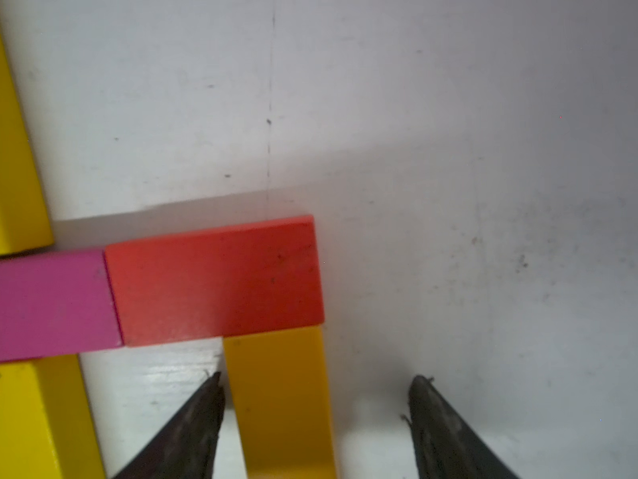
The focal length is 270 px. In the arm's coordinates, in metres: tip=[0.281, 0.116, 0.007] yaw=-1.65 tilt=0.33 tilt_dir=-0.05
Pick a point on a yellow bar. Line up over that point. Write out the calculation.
Yellow bar: pixel (275, 363)
Spot straight below the gripper: (321, 394)
Offset right in the image ≈ -0.015 m
Offset up in the image ≈ 0.017 m
Image right, in the arm's axes = (cos(yaw), sin(yaw)) = (cos(-1.65), sin(-1.65)) = (-0.079, -0.997)
Image up, in the arm's axes = (-sin(yaw), cos(yaw)) = (0.997, -0.079)
Move = offset right · image right + offset up · image up = -0.015 · (-0.079, -0.997) + 0.017 · (0.997, -0.079) = (0.018, 0.014) m
Target = tip + move = (0.281, 0.116) + (0.018, 0.014) = (0.299, 0.130) m
Length of the move = √(0.018² + 0.014²) = 0.023 m
Lined up to begin with (within 0.02 m)? 0.023 ≥ 0.02, so no
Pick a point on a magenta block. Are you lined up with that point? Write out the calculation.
Magenta block: pixel (30, 306)
Spot straight below the gripper: (321, 394)
Offset right in the image ≈ -0.087 m
Offset up in the image ≈ 0.033 m
Image right, in the arm's axes = (cos(yaw), sin(yaw)) = (cos(-1.65), sin(-1.65)) = (-0.079, -0.997)
Image up, in the arm's axes = (-sin(yaw), cos(yaw)) = (0.997, -0.079)
Move = offset right · image right + offset up · image up = -0.087 · (-0.079, -0.997) + 0.033 · (0.997, -0.079) = (0.040, 0.084) m
Target = tip + move = (0.281, 0.116) + (0.040, 0.084) = (0.321, 0.200) m
Length of the move = √(0.040² + 0.084²) = 0.093 m
Lined up (within 0.02 m)? 0.093 ≥ 0.02, so no
